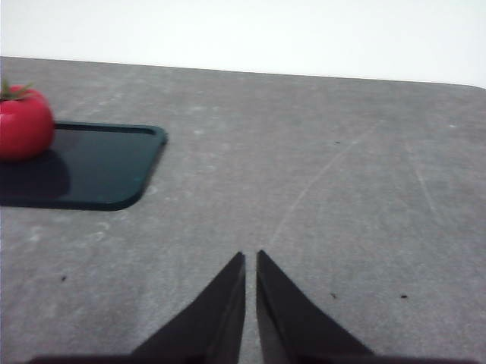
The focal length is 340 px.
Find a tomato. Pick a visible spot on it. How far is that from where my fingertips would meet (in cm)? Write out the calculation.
Where the fingertips would meet: pixel (251, 263), depth ≈ 12.3 cm
Tomato: pixel (26, 115), depth ≈ 33.7 cm
Ahead = object depth − fingertip depth = 33.7 − 12.3 = 21.4 cm
Right of the fingertips ≈ -21.9 cm
Down from the fingertips ≈ -9.4 cm
Straight-line distance = √(ahead² + right² + down²) = √(21.4² + (-21.9)² + (-9.4)²) = 32.0 cm
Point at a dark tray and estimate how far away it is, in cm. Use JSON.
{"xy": [95, 167], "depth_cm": 36.4}
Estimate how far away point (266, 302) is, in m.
0.093
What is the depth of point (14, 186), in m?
0.328
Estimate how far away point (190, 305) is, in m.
0.085
